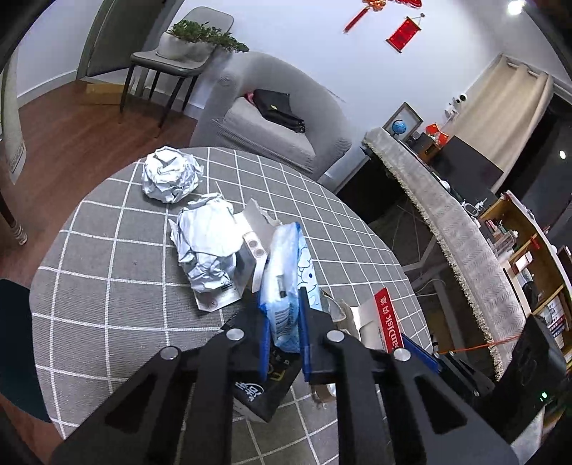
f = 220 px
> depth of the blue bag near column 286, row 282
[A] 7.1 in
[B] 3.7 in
[B]
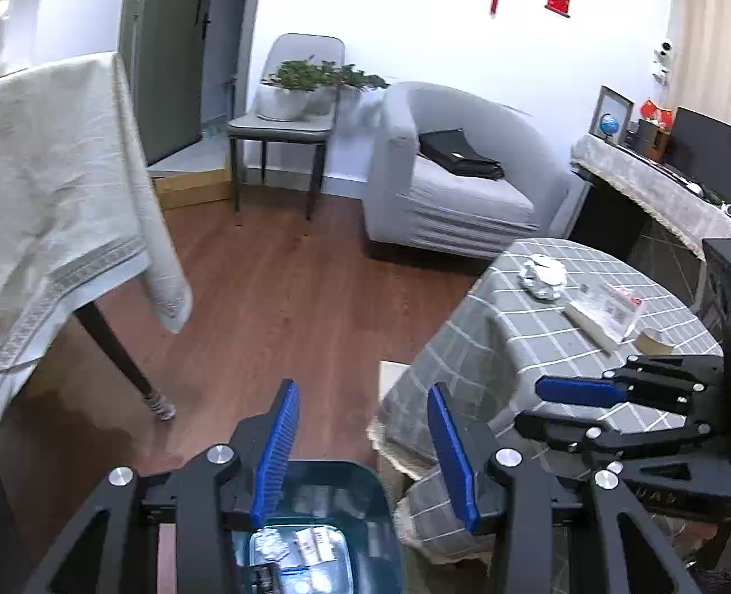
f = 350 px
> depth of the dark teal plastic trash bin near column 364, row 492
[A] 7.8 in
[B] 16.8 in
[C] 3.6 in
[B]
